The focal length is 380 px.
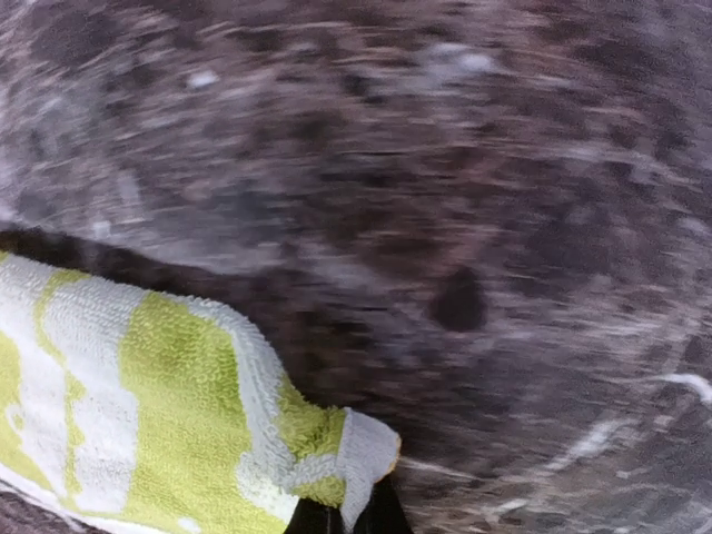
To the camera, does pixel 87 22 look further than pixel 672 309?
No

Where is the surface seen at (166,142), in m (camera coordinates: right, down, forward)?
(-0.041, -0.028, 0.077)

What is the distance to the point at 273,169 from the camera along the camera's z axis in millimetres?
79

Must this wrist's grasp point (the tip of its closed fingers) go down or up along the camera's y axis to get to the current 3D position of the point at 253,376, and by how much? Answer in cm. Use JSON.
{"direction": "up", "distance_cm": 2.8}

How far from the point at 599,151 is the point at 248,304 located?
94 millimetres

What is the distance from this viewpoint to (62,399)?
0.303 ft

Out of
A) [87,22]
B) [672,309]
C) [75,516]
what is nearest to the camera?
[87,22]

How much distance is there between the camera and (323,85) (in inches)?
2.91

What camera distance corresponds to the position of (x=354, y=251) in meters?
0.09

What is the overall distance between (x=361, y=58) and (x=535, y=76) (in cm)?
4.0

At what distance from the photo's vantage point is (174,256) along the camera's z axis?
0.279 ft

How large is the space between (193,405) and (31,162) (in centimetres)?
8.0

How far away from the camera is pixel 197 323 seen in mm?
82

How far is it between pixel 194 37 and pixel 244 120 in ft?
0.08

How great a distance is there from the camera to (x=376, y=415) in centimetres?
9.8

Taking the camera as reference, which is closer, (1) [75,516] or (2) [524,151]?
(2) [524,151]

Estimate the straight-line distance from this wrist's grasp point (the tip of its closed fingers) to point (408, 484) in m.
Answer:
0.03

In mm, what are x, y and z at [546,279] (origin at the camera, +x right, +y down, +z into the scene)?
(50, 3, 86)

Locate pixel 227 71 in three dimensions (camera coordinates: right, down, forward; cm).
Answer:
(-2.6, -4.3, 7.3)

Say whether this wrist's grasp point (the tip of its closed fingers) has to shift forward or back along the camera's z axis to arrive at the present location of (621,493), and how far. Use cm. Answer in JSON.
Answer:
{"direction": "forward", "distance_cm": 2.1}

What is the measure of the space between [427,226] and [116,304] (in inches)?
2.96

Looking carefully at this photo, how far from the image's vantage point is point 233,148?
0.08m

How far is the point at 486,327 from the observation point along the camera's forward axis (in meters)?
0.09

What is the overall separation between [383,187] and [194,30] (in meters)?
0.06

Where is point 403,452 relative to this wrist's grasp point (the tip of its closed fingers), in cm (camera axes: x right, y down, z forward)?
(1.7, 0.2, 0.9)

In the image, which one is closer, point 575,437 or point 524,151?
point 524,151

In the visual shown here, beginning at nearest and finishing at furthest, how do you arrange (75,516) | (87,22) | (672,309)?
(87,22)
(672,309)
(75,516)
